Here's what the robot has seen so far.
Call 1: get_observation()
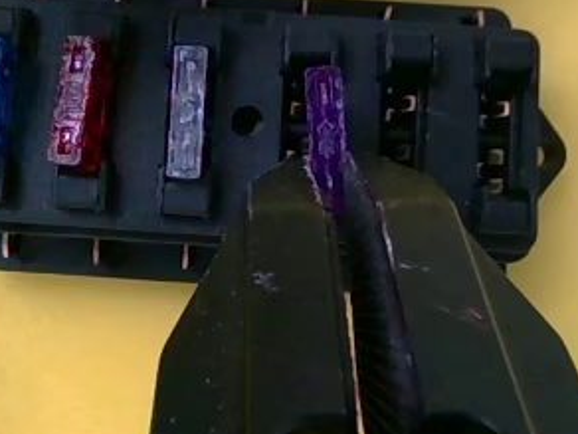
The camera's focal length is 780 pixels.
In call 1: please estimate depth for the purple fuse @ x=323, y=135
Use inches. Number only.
4.2

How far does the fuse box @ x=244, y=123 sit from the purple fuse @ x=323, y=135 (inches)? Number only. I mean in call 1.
0.8

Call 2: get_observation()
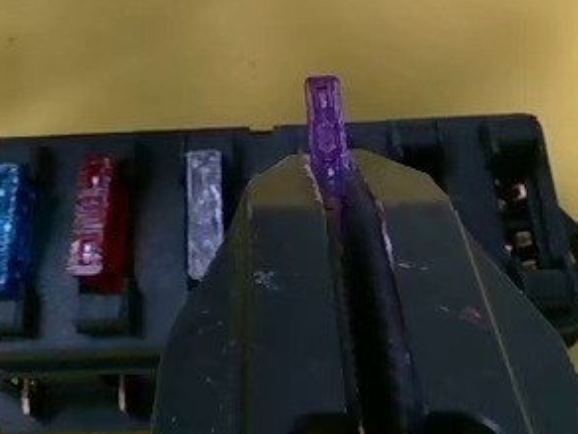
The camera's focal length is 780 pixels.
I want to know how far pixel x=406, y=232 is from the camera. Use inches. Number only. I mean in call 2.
2.9

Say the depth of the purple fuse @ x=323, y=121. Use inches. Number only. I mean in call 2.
4.1

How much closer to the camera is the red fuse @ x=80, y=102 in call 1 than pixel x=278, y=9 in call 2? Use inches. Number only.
1.9

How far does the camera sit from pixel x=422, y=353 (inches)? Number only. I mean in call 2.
2.5

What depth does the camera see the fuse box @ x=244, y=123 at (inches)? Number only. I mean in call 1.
4.8

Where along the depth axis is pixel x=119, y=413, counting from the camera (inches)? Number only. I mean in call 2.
5.1

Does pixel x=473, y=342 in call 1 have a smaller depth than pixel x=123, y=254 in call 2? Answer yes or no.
yes

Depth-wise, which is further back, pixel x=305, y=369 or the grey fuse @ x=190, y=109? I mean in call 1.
grey fuse @ x=190, y=109

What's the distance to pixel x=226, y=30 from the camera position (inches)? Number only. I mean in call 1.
4.7

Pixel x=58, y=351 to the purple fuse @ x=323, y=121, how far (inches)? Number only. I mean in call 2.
2.0

